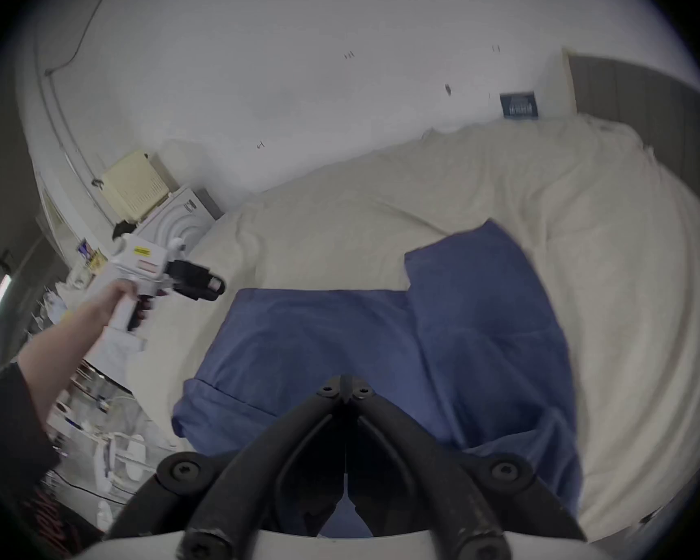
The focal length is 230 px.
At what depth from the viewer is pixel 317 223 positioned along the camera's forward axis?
0.580 m

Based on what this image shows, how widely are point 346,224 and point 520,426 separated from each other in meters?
0.477

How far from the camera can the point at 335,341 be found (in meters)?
0.309

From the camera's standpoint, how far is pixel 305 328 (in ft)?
1.144

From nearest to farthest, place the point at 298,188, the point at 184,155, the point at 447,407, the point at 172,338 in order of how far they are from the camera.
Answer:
the point at 447,407 < the point at 172,338 < the point at 298,188 < the point at 184,155

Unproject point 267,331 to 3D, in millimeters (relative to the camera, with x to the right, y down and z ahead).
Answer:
(-143, 90, 377)

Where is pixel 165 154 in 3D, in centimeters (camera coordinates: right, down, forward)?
(-138.1, -93.6, 118.8)

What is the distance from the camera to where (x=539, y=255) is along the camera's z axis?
24.5cm

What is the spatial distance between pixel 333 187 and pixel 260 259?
342mm

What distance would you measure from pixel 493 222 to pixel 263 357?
429 mm

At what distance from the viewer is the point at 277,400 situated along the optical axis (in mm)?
279

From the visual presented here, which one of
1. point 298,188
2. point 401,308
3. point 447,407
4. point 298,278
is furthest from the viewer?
point 298,188

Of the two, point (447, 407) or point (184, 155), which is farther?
point (184, 155)

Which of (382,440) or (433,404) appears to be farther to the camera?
(433,404)

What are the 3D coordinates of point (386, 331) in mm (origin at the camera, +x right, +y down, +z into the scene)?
(47, 65, 286)

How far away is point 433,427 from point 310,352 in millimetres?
193

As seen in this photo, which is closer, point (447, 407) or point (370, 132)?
point (447, 407)

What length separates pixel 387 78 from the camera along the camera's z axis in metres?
0.718

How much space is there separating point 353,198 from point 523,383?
558 millimetres

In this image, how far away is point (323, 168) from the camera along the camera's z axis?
39.20 inches

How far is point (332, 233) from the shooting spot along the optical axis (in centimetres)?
51.1

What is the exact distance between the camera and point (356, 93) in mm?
798

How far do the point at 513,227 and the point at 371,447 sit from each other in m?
0.359
